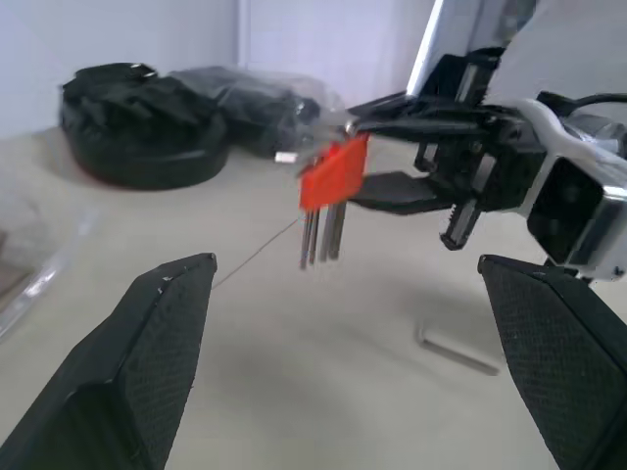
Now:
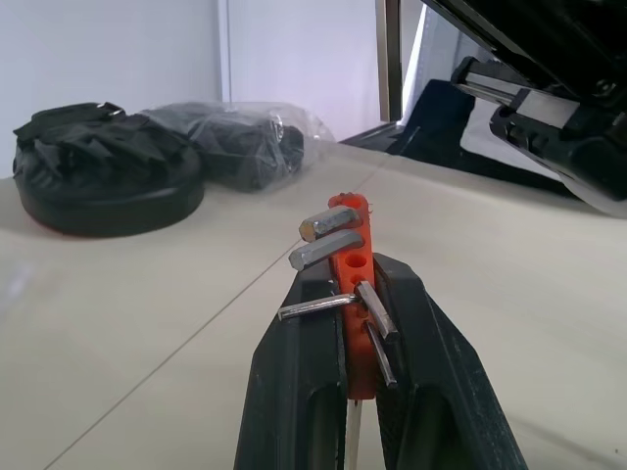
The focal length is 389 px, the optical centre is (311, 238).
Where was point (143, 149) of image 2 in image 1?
[179, 112]
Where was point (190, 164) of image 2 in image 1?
[220, 129]
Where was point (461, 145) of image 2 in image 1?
hidden
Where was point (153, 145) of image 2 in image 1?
[187, 109]
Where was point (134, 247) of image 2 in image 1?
[170, 200]
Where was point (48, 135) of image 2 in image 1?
[93, 93]
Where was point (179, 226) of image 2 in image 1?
[208, 185]
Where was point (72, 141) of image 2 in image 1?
[116, 101]
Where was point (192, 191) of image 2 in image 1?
[220, 154]
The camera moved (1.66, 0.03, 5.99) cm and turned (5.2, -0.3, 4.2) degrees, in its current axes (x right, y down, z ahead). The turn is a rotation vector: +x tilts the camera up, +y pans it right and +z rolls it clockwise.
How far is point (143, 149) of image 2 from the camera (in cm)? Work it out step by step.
In image 1: (179, 112)
Lens distortion: small
Corrected for the turn = (179, 112) rotated by (-5.2, 0.3, -4.2) degrees = (177, 160)
Shift in x = 177 - 143 = 34 px
Pixels from centre = 177 - 311 = -134 px
Depth = (focal length × move right - pixels from centre × move ahead) / shift = (389 × 1.66 - (-134) × 5.99) / 34 = (645.74 - (-802.66)) / 34 = 1448.4 / 34 = 42.6 cm
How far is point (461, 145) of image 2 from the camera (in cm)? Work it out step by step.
In image 1: hidden, so can't triangulate
Depth by eye ≈ 67.8 cm
